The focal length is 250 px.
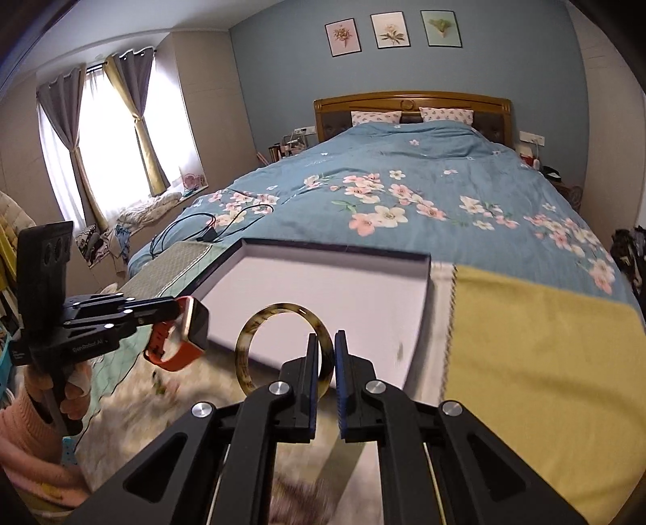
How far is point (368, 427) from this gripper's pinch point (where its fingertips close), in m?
0.068

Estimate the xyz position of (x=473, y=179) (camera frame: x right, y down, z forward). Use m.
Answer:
(0.616, -0.415, 0.828)

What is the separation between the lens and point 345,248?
12.98 inches

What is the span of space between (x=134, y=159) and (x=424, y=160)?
259.2cm

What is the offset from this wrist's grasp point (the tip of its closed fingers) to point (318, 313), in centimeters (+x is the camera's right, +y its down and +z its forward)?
(-0.7, 0.2, 14.8)

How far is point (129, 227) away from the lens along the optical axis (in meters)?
1.652

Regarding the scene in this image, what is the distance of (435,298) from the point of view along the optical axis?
0.869ft

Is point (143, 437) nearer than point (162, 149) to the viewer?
Yes

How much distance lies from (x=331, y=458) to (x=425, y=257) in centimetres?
24.0

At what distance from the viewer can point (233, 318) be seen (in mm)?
294

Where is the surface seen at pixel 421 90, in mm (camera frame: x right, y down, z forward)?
(831, -1621, 1546)

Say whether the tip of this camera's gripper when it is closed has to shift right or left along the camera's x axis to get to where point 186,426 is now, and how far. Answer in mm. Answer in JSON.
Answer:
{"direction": "left", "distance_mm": 39}

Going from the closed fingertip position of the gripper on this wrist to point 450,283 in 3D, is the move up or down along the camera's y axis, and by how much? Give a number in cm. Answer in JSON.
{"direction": "up", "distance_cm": 3.2}

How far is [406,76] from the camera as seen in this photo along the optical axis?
1511 millimetres

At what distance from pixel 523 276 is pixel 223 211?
103.7cm

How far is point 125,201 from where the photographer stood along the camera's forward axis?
1806 mm

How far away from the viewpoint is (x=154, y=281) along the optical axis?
1.333 feet

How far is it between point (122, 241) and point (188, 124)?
51.08 inches

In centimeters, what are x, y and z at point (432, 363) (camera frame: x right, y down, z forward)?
(10.0, 7.7, 20.4)

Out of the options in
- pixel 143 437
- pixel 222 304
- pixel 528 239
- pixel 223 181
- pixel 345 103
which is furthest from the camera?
pixel 223 181

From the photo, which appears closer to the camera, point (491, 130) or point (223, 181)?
point (491, 130)

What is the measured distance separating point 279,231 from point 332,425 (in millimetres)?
491

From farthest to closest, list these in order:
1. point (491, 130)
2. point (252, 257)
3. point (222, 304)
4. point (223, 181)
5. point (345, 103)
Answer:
point (223, 181) > point (345, 103) > point (491, 130) > point (252, 257) > point (222, 304)

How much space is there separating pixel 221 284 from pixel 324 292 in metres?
0.167

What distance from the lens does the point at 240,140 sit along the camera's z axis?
2441mm

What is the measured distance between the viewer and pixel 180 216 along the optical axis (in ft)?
3.345

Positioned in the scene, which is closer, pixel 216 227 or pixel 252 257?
pixel 252 257
